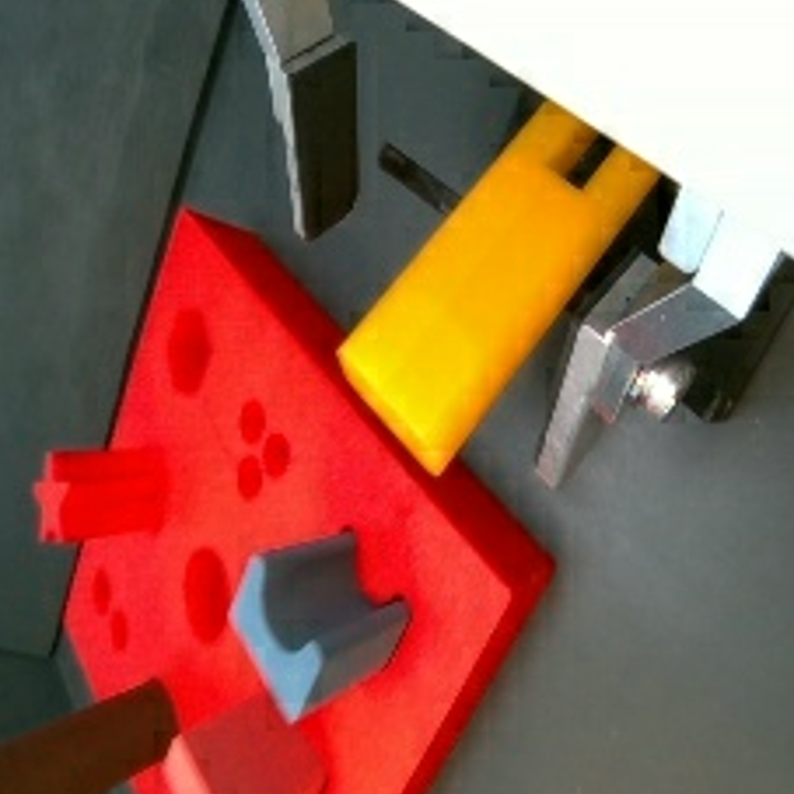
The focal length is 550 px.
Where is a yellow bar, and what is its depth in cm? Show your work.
Location: (456, 327)
Endpoints: (432, 238), (546, 324)
Apparent size = √((546 − 432)² + (324 − 238)²) = 143 px
Real size ≈ 3.9 cm
Depth = focal length × real size ÷ apparent size = 550 × 3.9 ÷ 143 = 15.0 cm
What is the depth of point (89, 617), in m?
0.35
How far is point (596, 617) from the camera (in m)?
0.22
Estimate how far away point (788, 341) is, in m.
0.18
